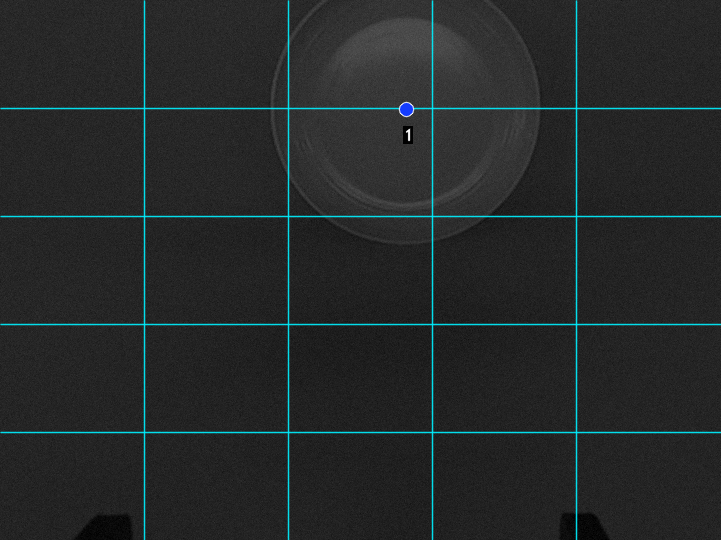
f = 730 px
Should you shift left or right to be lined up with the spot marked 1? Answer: right
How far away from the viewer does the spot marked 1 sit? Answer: 54.3 cm
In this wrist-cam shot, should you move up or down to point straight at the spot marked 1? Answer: up
